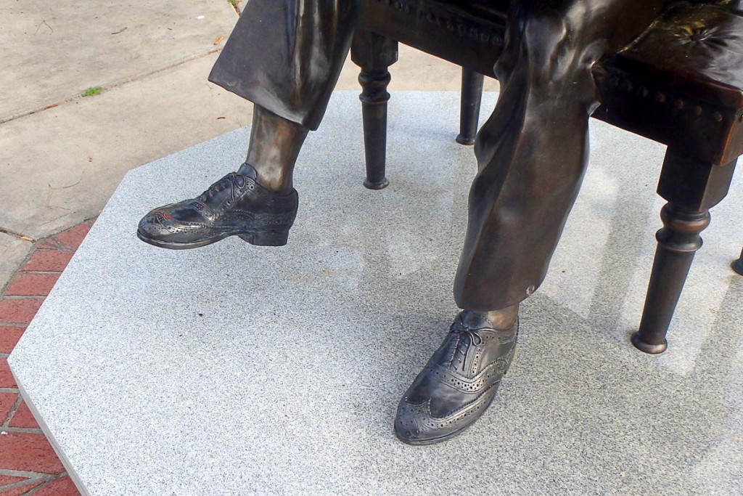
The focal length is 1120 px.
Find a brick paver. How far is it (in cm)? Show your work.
Pixel: (32, 284)
Edges: (5, 290), (59, 277)
Span in the image = sqrt((59 - 5)**2 + (290 - 277)**2) = 56 px
Actual span ~ 11.8 cm
Depth = focal length * actual span / span in the image = 1120 * 11.8 / 56 = 236.0 cm
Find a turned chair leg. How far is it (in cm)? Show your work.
Pixel: (678, 240)
Edges: (646, 352), (700, 162)
Span in the image = sqrt((700 - 646)**2 + (352 - 162)**2) = 198 px
Actual span ~ 30.8 cm
Depth = focal length * actual span / span in the image = 1120 * 30.8 / 198 = 174.2 cm
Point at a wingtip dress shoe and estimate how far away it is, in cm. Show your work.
Pixel: (223, 216)
Edges: (136, 230), (297, 204)
Span in the image = sqrt((297 - 136)**2 + (230 - 204)**2) = 163 px
Actual span ~ 28.3 cm
Depth = focal length * actual span / span in the image = 1120 * 28.3 / 163 = 194.5 cm
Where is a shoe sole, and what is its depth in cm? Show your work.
Pixel: (242, 236)
Edges: (140, 239), (288, 237)
Span in the image = sqrt((288 - 140)**2 + (239 - 237)**2) = 148 px
Actual span ~ 26.6 cm
Depth = focal length * actual span / span in the image = 1120 * 26.6 / 148 = 201.3 cm
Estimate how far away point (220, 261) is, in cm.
214.2
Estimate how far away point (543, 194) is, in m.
1.647
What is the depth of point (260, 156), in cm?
195.6
